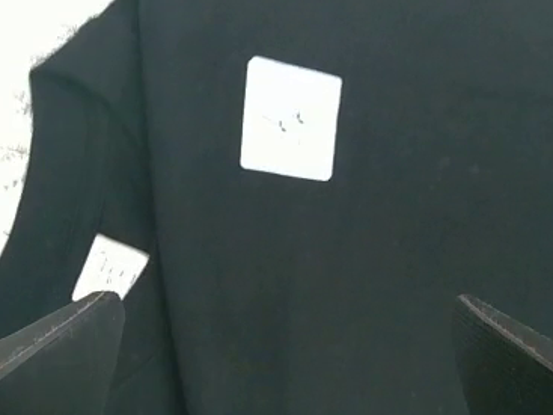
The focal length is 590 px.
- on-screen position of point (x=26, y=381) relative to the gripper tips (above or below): below
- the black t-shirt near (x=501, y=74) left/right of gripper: right
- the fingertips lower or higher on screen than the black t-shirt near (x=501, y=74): lower
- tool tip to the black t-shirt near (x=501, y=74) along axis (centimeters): 18.6
